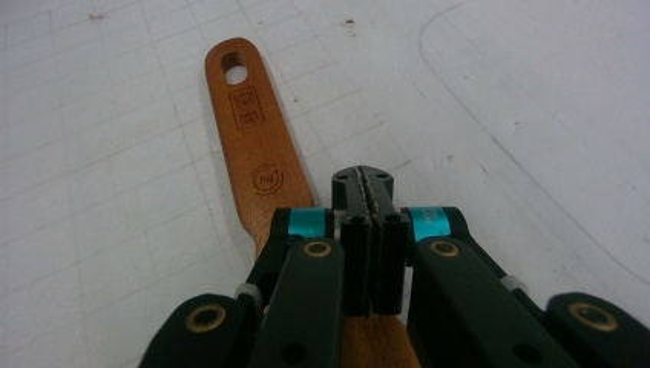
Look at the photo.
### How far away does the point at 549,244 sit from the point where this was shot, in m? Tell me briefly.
The camera is separated from the point at 549,244 by 0.102 metres.

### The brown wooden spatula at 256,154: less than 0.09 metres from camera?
No

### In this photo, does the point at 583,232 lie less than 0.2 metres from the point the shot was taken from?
Yes

